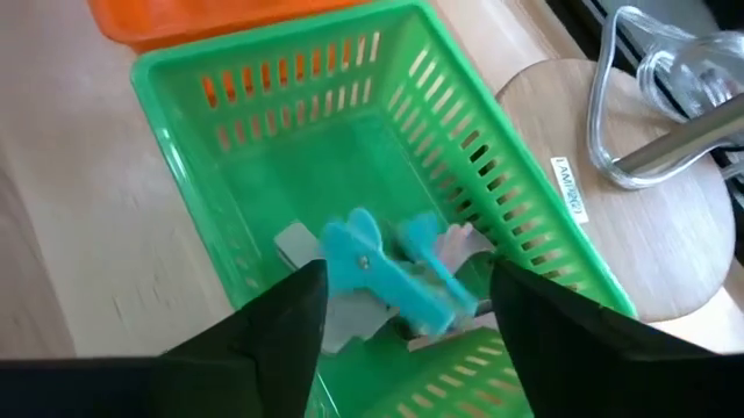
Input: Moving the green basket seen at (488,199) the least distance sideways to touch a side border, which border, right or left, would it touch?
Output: right
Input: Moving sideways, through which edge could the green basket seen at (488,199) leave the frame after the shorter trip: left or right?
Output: right
